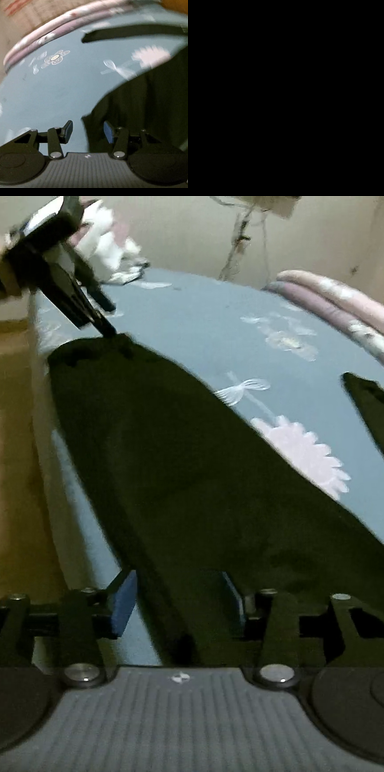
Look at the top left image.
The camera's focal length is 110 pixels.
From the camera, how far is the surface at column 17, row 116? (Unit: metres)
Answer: 0.333
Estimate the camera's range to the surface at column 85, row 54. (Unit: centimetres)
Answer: 44.6
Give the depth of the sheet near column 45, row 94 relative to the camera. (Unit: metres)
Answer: 0.354
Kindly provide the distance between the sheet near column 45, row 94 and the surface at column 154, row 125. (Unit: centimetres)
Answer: 34.3
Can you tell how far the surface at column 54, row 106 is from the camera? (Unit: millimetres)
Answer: 300
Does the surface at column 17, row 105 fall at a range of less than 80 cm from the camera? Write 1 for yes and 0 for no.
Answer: 1
